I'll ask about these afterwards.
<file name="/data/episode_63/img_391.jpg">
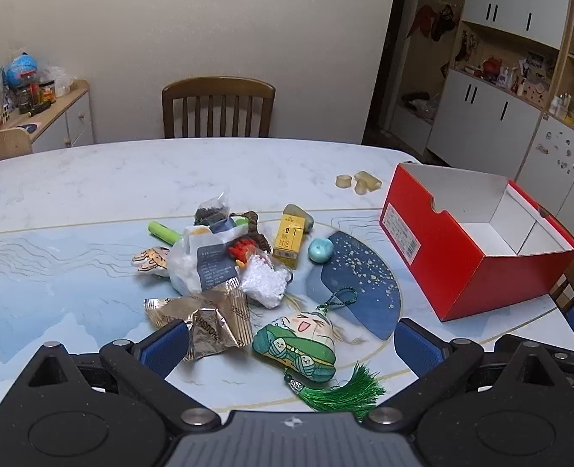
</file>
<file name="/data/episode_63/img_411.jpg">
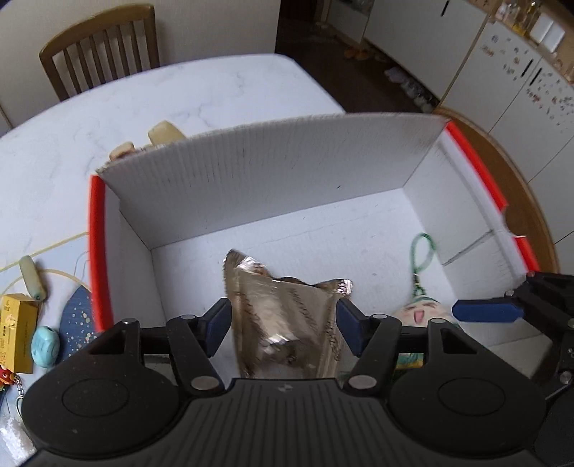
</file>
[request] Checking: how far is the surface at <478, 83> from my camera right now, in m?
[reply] 1.12
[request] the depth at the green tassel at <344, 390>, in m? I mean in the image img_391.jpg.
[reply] 0.26
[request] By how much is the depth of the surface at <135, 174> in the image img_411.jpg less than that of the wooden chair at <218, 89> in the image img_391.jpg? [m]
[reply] 1.01
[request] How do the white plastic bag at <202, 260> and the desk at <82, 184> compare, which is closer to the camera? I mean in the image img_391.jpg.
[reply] white plastic bag
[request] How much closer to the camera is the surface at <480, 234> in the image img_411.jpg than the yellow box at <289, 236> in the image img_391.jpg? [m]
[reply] 0.21
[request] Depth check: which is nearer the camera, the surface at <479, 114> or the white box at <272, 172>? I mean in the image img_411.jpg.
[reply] white box at <272, 172>
